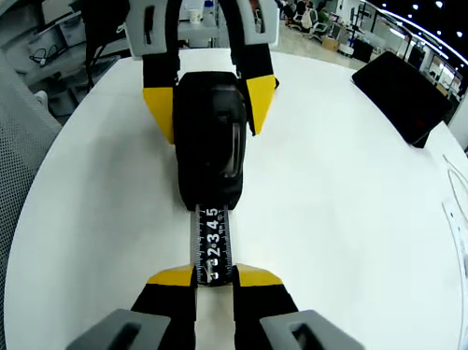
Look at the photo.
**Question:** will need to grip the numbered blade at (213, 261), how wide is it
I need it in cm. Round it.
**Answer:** About 2 centimeters

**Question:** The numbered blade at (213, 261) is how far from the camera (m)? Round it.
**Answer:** About 0.12 meters

